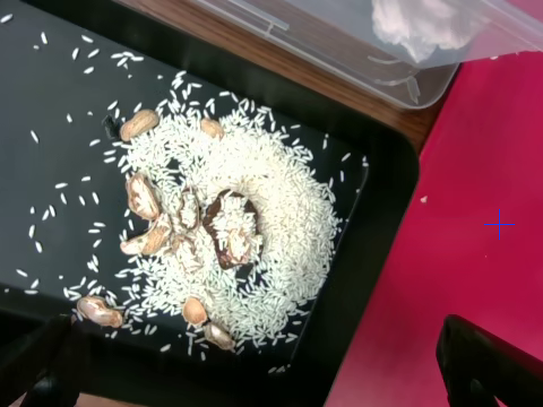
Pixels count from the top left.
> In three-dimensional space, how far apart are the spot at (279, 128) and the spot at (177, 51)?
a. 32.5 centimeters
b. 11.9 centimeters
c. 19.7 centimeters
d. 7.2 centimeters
d
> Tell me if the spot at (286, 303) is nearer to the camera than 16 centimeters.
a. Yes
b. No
b
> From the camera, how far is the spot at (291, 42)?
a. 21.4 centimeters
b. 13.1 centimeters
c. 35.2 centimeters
a
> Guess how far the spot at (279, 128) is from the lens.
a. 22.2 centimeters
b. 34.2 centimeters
a
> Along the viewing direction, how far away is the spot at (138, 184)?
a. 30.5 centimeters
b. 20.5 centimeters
b
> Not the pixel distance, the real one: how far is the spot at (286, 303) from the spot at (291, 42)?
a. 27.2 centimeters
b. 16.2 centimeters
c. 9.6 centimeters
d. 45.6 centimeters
b
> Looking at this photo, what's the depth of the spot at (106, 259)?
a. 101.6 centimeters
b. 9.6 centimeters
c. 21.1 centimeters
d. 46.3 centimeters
c
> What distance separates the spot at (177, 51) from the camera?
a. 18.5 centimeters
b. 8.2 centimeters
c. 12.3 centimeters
a
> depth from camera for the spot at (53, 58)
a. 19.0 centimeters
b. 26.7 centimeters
a
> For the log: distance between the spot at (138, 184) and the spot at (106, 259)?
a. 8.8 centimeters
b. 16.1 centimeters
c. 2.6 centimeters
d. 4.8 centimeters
d
